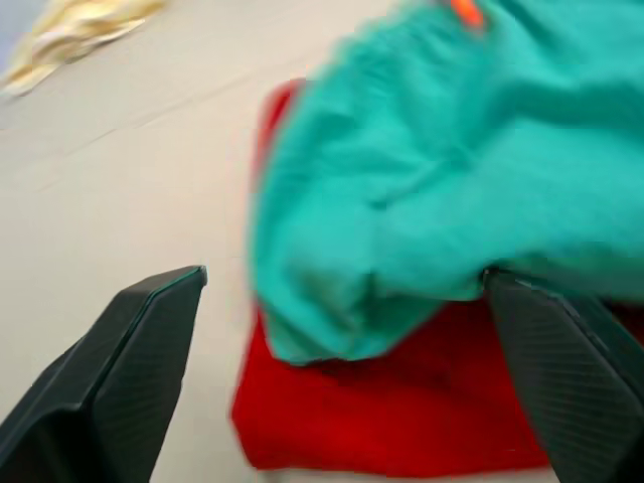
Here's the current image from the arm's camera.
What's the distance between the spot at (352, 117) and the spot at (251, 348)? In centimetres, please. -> around 9.8 cm
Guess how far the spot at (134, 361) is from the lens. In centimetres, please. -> around 6.5 cm
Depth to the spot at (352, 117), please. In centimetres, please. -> around 15.7 cm
